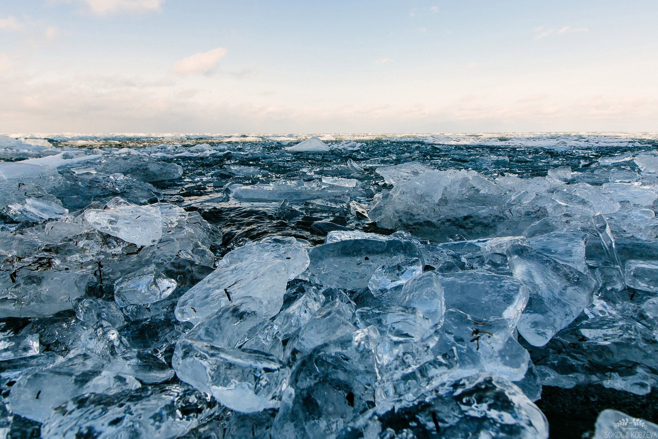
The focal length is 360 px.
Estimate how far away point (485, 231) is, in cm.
157.8
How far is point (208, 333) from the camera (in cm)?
77.8
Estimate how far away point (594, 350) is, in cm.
75.8
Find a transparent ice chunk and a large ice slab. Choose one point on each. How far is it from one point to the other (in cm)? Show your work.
Transparent ice chunk: pixel (63, 386), depth ≈ 65.5 cm
Large ice slab: pixel (231, 374), depth ≈ 62.1 cm
Difference across the image ≈ 31.3 cm
Depth difference = 65.5 − 62.1 = 3.4 cm
Straight-line distance = √(difference across the image² + depth difference²) = √(31.3² + 3.4²) = 31.5 cm
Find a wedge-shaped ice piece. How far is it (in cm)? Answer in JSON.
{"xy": [443, 205], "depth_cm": 170.7}
